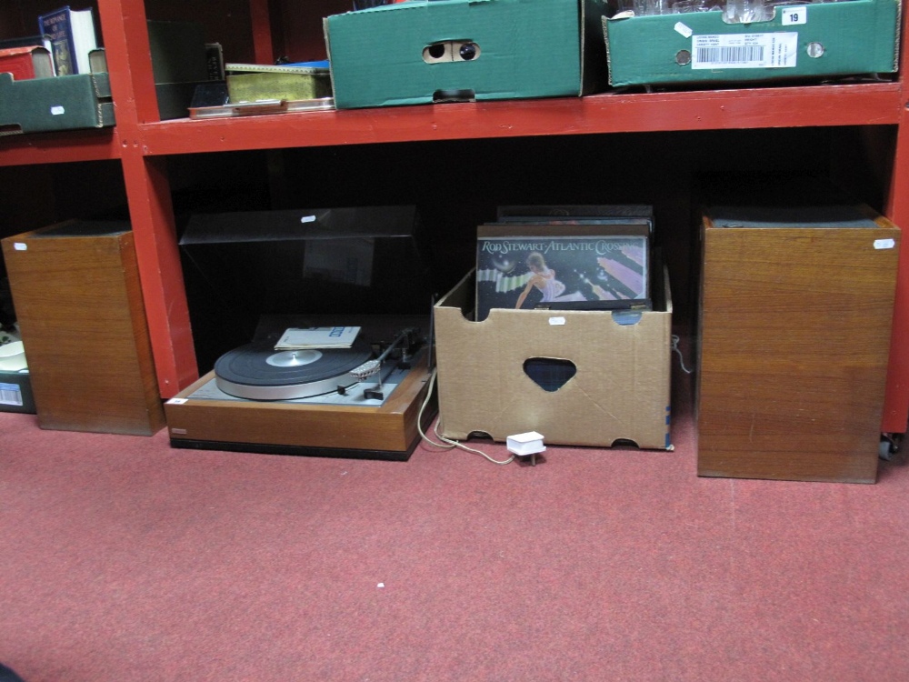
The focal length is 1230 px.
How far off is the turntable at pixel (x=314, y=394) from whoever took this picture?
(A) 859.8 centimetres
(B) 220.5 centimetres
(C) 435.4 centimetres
B
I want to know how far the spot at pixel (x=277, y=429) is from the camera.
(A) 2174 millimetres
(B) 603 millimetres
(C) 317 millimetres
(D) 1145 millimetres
A
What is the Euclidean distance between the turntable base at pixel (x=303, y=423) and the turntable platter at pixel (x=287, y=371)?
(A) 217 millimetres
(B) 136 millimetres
B
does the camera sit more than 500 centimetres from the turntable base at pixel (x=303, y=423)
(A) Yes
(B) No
B
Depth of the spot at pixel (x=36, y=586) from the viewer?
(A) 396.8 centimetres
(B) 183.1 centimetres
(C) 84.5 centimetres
B
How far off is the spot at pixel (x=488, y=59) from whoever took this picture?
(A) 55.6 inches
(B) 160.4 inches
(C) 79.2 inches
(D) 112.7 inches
C
